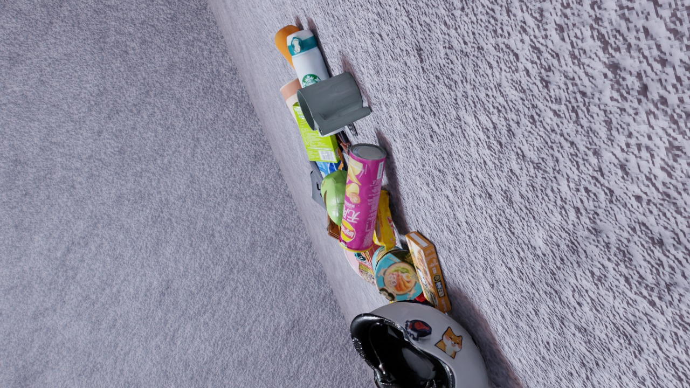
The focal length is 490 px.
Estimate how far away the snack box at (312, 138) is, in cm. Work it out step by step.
Opposite edges: (297, 102), (317, 161)
Real span ≈ 15.1 cm
Span in pixels = √((317 − 297)² + (161 − 102)²) = 62 px
Distance from the camera = focal length × real span / span in pixels = 490 × 15.1 / 62 = 119.3 cm
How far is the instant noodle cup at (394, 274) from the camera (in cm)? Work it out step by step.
Opposite edges: (395, 247), (395, 301)
Real span ≈ 11.6 cm
Span in pixels = 301 − 247 = 54 px
Distance from the camera = focal length × real span / span in pixels = 490 × 11.6 / 54 = 105.3 cm
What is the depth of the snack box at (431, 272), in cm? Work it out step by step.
Opposite edges: (416, 231), (443, 312)
Real span ≈ 16.5 cm
Span in pixels = √((443 − 416)² + (312 − 231)²) = 85 px
Distance from the camera = focal length × real span / span in pixels = 490 × 16.5 / 85 = 95.1 cm
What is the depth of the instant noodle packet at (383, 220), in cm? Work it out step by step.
Opposite edges: (381, 189), (388, 249)
Real span ≈ 12.8 cm
Span in pixels = √((388 − 381)² + (249 − 189)²) = 60 px
Distance from the camera = focal length × real span / span in pixels = 490 × 12.8 / 60 = 104.5 cm
